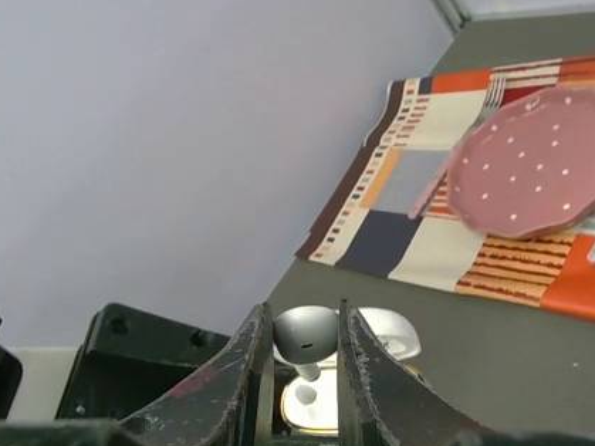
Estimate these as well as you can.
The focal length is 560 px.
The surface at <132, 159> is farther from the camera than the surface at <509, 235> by 140 millimetres.
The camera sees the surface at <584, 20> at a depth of 673 millimetres.
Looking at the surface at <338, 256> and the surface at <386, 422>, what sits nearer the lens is the surface at <386, 422>.
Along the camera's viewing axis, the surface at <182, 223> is 724 millimetres out.
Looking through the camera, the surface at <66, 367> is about 229 millimetres away.
